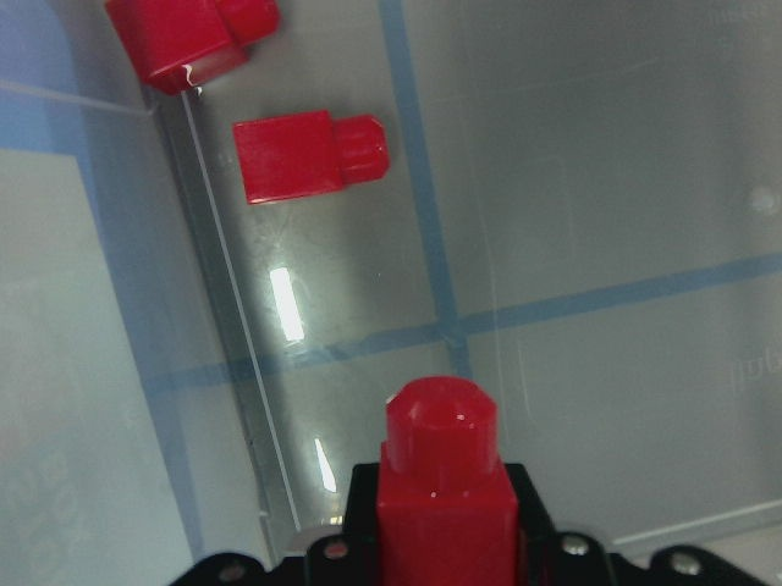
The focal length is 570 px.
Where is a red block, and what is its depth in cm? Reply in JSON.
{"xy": [308, 153], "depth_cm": 21.8}
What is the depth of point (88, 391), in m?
0.166
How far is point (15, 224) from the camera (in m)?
0.149
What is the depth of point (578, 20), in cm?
24.9
